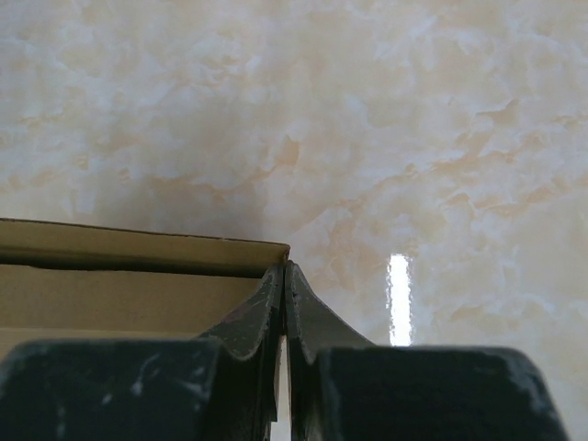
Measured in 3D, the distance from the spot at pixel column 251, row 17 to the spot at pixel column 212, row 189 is 0.12m.
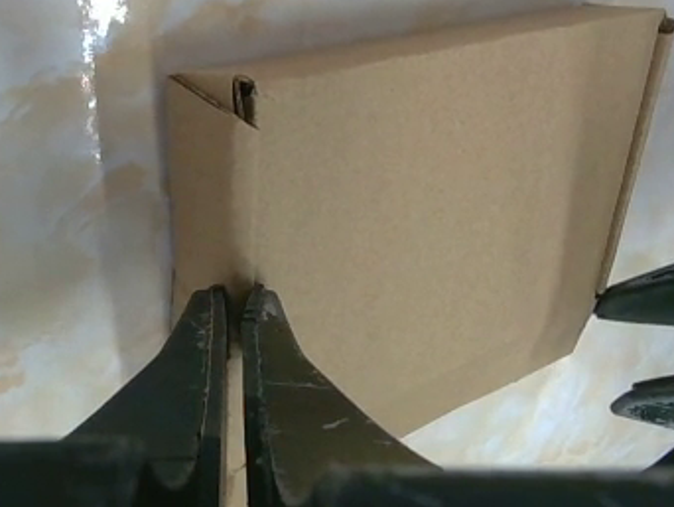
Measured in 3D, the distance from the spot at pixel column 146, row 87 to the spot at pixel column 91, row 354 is 0.06m.
